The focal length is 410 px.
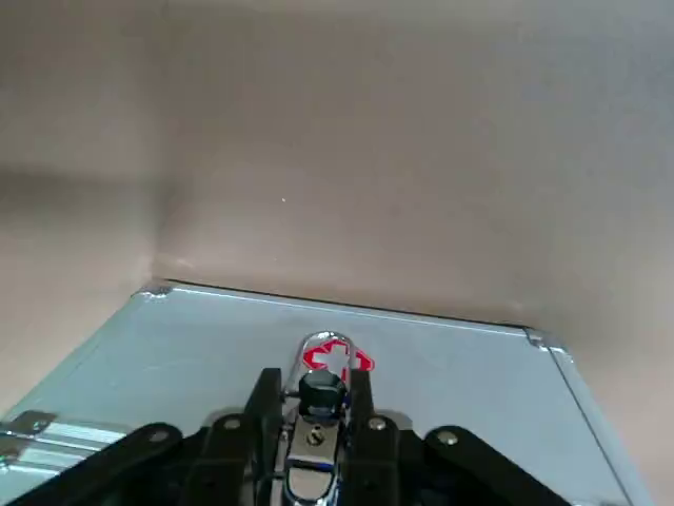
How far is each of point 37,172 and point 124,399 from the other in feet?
0.507

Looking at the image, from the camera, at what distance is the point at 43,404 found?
0.156 metres

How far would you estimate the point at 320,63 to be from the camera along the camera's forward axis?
0.624 feet

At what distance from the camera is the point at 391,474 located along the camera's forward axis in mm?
81

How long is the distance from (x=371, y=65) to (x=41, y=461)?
200 mm

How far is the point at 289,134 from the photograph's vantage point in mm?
206

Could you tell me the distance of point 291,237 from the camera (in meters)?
0.232

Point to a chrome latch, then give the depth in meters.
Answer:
(310,470), 0.128 meters

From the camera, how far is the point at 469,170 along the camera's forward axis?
204 mm

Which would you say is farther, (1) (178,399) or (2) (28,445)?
(1) (178,399)

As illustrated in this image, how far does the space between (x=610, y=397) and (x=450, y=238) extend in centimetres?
15.2

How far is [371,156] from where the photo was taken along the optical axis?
20.7cm

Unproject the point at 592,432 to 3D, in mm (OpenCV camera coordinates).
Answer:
(106, 73, 169)

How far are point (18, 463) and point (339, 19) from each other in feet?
0.685

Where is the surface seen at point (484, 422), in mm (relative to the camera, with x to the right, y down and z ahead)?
(61, 68, 170)

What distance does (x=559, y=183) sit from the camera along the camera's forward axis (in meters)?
0.201

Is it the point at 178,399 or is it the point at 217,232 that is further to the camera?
the point at 217,232

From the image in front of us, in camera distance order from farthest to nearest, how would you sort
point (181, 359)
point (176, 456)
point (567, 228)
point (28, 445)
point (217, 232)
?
point (217, 232) → point (567, 228) → point (181, 359) → point (28, 445) → point (176, 456)
